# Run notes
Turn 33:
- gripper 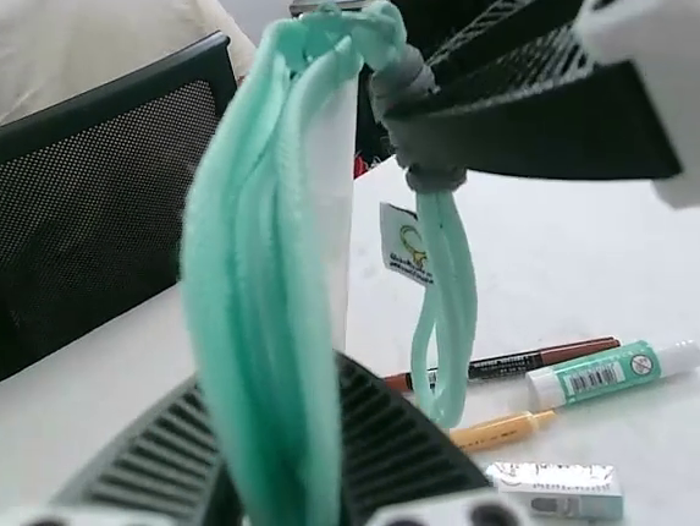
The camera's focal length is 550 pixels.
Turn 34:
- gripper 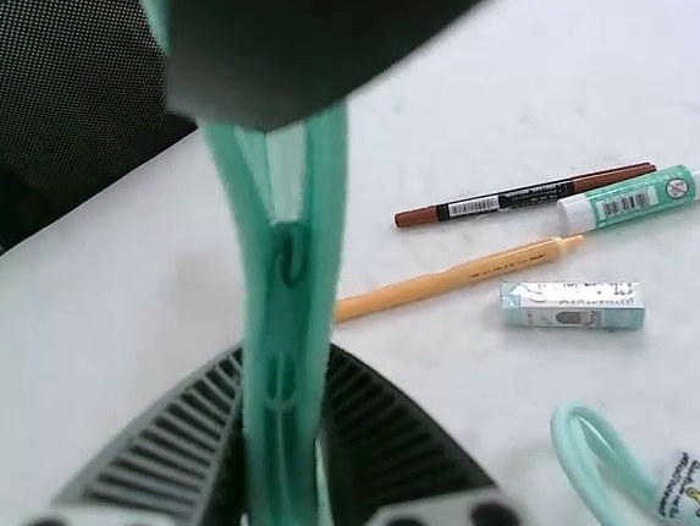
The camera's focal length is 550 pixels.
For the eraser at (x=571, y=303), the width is 2 centimeters.
